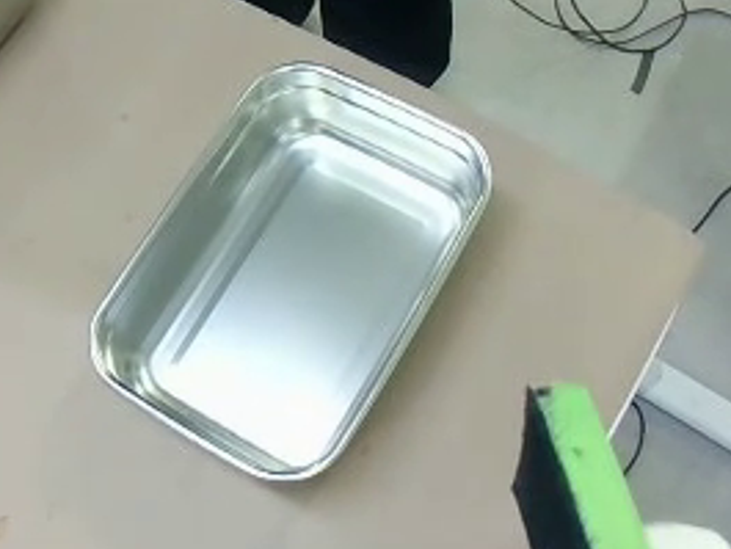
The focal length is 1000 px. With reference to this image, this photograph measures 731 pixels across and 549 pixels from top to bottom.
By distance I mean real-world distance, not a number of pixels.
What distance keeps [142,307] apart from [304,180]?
0.112 meters

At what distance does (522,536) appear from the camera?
17.75 inches

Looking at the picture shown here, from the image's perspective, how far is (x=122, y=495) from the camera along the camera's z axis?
457 mm

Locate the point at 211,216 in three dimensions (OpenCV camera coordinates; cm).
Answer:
(-7.5, -2.8, 48.1)

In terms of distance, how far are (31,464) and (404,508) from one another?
0.593 ft

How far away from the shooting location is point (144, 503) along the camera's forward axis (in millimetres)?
456

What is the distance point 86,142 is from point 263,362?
6.29 inches

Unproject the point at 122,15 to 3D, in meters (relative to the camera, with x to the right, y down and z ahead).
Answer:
(-0.140, -0.151, 0.556)

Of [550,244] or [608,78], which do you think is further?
[608,78]

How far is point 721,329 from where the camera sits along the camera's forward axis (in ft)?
4.650

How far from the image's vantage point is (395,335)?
0.440 metres

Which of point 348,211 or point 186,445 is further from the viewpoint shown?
point 348,211

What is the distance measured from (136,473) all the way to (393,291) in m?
0.153

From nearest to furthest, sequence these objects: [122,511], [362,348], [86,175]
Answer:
[122,511]
[362,348]
[86,175]

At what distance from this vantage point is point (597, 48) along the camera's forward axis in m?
1.600

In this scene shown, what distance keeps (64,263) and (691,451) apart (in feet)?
3.567

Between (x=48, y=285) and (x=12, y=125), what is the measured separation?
0.103 meters

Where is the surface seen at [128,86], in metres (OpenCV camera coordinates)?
(-0.131, -0.105, 0.538)

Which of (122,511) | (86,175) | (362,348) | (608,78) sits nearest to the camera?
(122,511)

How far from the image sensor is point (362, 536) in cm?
45.1

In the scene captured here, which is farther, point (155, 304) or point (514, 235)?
point (514, 235)

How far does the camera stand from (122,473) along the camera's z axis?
1.514 feet

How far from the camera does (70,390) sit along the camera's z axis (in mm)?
476
